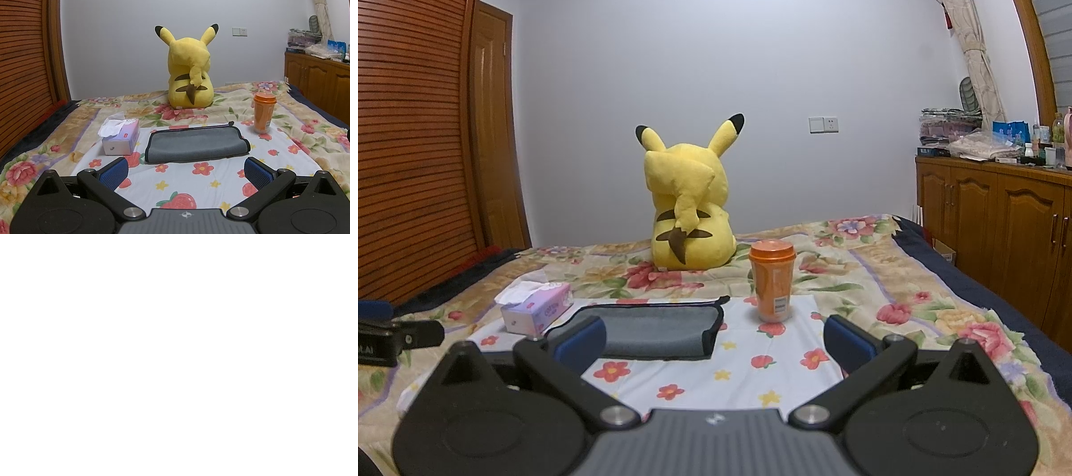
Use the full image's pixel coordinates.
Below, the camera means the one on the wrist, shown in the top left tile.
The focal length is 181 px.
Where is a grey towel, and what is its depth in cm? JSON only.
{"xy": [195, 145], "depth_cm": 54.4}
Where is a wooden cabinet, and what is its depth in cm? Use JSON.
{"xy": [331, 90], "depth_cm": 119.2}
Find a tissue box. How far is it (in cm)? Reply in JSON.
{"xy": [121, 137], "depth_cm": 50.9}
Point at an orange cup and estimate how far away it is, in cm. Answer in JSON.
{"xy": [263, 112], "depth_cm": 58.0}
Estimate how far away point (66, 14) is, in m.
1.441
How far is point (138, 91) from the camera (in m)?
1.902
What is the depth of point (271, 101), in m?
0.562
